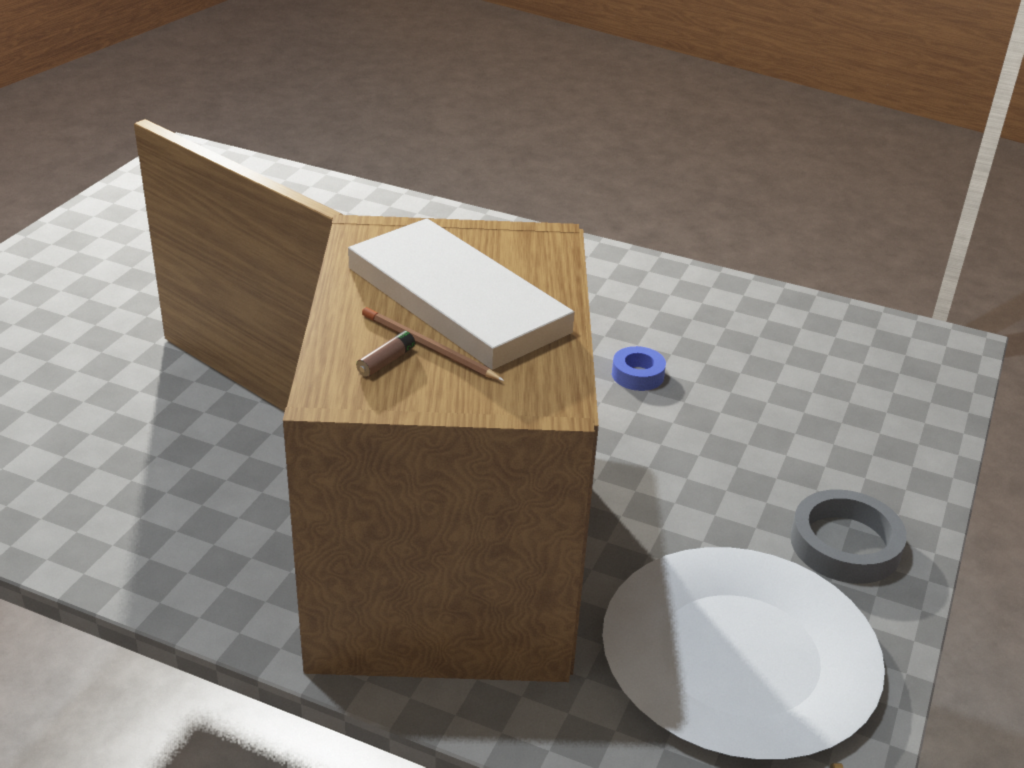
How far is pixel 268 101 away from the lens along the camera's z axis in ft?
13.036

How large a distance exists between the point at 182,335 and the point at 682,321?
0.565 m

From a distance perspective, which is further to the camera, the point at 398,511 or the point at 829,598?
the point at 829,598

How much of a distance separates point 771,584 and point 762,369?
34.8cm

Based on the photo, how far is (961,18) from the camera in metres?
3.872

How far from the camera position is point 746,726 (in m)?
0.996

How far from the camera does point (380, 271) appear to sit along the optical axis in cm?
100.9

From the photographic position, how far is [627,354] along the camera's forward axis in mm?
1388

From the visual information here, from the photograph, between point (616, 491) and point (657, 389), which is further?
point (657, 389)

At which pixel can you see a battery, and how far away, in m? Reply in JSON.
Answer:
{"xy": [385, 354], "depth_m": 0.928}

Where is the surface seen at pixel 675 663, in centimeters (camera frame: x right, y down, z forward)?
(13.5, 23.1, 105.2)

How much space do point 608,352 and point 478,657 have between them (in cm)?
49.6

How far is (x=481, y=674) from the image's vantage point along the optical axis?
1031mm

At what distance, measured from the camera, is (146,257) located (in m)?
1.547

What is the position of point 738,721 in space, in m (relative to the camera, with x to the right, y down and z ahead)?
(0.178, 0.266, 1.002)

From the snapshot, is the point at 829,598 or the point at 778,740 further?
the point at 829,598

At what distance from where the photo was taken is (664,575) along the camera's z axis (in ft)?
3.684

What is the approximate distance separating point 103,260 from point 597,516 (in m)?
0.720
